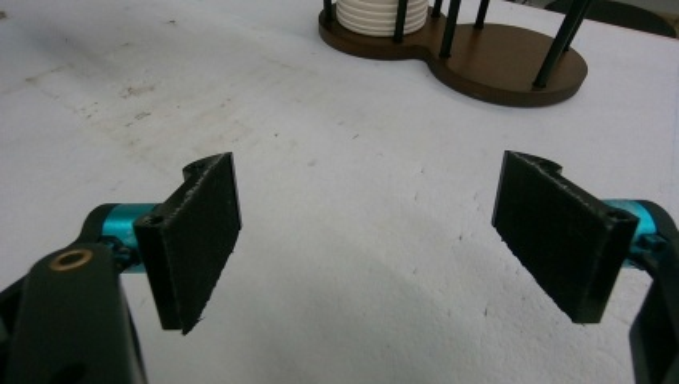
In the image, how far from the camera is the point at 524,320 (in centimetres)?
12.3

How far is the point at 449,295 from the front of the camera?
0.13 metres

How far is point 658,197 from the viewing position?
0.533 feet

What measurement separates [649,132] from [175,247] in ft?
0.82

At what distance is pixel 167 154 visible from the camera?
0.598 feet

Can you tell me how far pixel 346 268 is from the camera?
0.450 ft

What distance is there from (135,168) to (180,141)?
1.07 inches

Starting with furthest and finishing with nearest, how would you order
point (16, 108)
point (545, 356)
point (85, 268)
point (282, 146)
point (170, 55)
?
point (170, 55) > point (16, 108) > point (282, 146) > point (545, 356) > point (85, 268)

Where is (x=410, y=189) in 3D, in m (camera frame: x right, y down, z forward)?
(0.035, -0.001, 0.166)

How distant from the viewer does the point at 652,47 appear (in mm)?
277

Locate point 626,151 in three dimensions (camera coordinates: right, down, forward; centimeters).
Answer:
(15.6, -2.2, 18.6)

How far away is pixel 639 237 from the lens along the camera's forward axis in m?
0.07

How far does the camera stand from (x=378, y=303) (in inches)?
5.01

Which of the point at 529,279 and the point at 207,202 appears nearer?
the point at 207,202

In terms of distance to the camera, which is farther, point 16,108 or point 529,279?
point 16,108

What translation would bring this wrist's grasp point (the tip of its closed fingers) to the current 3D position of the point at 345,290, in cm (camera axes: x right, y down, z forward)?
(-0.6, 2.8, 1.8)

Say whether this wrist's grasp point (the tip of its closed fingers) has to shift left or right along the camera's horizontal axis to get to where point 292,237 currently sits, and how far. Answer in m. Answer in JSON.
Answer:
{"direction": "left", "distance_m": 0.028}

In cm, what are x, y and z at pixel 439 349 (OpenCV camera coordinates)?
(3.4, 5.3, 11.6)

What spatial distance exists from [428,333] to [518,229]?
0.05 m

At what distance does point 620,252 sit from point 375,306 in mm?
78

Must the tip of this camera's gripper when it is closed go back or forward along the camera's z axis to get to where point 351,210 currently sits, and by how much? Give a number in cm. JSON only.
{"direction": "forward", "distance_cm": 4.5}

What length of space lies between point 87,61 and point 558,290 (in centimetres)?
31.4

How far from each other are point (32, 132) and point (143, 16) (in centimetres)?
17.2

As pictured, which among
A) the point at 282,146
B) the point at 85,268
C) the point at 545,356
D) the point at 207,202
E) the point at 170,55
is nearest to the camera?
the point at 85,268

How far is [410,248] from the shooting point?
0.14 meters

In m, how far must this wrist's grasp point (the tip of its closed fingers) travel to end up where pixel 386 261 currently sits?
0.04

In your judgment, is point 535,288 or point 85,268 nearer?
point 85,268
